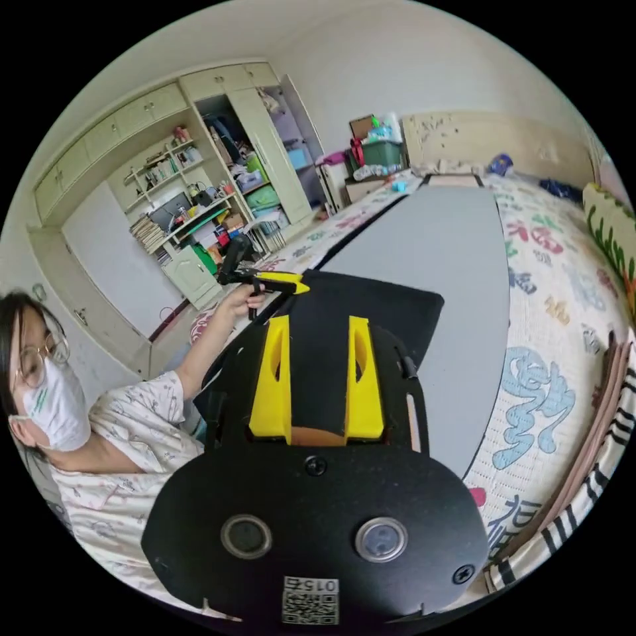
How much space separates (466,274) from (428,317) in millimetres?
152

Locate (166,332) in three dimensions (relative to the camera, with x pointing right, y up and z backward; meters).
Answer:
(-1.902, -0.100, -1.896)

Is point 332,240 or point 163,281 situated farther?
point 163,281

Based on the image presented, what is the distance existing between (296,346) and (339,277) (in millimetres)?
173

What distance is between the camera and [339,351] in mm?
268

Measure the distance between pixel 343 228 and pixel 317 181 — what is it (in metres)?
2.261

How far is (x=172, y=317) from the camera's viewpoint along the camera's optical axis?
2041 mm

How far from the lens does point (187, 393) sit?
0.364m

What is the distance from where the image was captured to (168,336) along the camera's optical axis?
178.8 cm

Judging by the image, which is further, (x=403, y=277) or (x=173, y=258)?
(x=173, y=258)

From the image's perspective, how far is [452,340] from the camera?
0.219 m

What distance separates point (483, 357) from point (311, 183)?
2933 mm

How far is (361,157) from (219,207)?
1.555 meters

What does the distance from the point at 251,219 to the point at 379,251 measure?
1.915 meters

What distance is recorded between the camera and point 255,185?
1.704 metres

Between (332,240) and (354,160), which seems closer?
(332,240)

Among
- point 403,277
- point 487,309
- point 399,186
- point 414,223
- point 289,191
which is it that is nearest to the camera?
point 487,309

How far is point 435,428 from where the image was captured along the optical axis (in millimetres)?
160

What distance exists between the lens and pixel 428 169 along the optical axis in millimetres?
943

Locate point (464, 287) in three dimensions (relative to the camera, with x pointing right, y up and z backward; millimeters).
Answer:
(253, 63, -268)

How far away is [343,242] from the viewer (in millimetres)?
550

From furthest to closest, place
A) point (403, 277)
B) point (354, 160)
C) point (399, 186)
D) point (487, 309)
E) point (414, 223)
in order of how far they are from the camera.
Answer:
point (354, 160)
point (399, 186)
point (414, 223)
point (403, 277)
point (487, 309)

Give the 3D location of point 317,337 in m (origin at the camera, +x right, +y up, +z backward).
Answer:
(-0.003, -0.021, -0.304)
